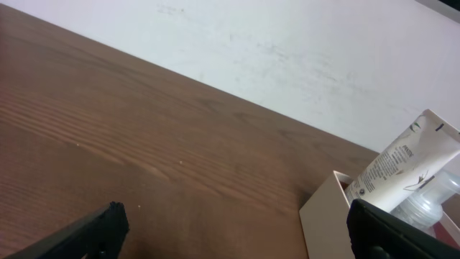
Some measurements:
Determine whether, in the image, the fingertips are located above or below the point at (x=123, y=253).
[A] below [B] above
B
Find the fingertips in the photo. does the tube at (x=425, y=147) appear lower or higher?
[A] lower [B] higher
B
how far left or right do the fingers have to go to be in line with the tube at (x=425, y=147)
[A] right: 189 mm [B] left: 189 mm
A
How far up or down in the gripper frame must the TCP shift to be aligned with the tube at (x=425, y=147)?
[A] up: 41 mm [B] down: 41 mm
B
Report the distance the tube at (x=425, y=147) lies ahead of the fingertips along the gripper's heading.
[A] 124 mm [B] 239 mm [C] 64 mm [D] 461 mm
A
